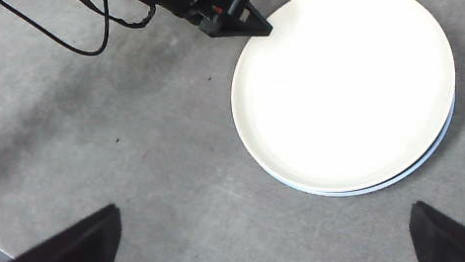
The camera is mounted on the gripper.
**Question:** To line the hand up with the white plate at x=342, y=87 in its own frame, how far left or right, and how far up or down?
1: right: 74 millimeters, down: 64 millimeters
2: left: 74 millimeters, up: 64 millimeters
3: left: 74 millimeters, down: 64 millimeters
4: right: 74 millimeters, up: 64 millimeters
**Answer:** 1

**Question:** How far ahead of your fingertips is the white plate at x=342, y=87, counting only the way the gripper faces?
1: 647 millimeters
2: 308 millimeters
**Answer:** 2

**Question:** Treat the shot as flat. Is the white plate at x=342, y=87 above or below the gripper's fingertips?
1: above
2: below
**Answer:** 1

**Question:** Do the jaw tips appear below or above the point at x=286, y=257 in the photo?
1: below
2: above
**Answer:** 2

